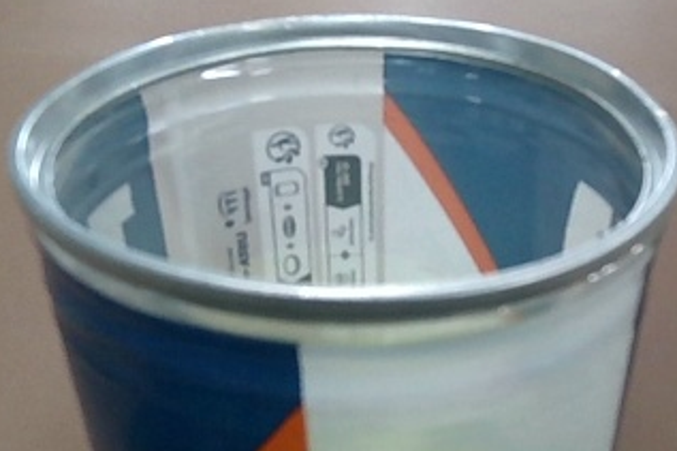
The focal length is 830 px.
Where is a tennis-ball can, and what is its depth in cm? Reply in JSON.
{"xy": [347, 246], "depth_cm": 15.3}
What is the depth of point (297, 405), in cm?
8.7
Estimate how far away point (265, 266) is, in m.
0.148
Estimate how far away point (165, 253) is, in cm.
13.2
